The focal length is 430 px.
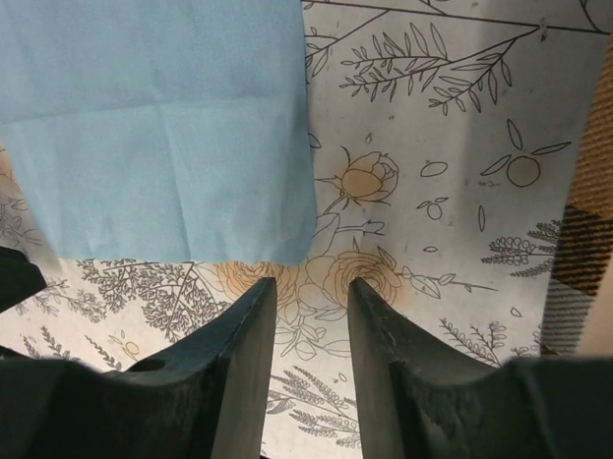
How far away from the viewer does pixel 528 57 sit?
0.113 meters

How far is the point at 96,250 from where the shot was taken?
7.50 inches

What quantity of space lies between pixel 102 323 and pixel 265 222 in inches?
4.33

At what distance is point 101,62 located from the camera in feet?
0.504

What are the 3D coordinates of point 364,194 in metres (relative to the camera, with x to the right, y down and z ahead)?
(0.019, -0.012, 0.142)

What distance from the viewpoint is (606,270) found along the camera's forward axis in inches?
3.14

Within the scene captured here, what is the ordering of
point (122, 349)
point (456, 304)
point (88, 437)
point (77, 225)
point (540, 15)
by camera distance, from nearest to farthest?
point (88, 437) < point (540, 15) < point (456, 304) < point (77, 225) < point (122, 349)

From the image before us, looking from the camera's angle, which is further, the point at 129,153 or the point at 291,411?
the point at 291,411

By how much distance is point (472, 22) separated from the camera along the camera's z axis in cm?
11.4

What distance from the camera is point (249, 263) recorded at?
6.58 inches

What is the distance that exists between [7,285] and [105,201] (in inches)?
2.21

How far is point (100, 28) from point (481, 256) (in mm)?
151

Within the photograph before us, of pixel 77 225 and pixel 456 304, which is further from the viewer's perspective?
pixel 77 225

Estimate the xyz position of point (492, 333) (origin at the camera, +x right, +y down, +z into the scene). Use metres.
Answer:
(0.065, 0.037, 0.147)

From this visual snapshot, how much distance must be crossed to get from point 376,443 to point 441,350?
0.86 inches

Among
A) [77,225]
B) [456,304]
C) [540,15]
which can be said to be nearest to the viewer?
[540,15]

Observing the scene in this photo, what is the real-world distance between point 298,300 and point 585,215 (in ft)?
0.353

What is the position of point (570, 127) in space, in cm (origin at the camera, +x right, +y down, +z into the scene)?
(7.3, -2.8, 11.6)

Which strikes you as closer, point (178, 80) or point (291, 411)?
point (178, 80)

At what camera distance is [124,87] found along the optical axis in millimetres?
155

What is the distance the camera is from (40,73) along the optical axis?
163 mm

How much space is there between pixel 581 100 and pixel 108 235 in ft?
0.587

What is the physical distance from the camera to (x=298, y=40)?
0.130 metres
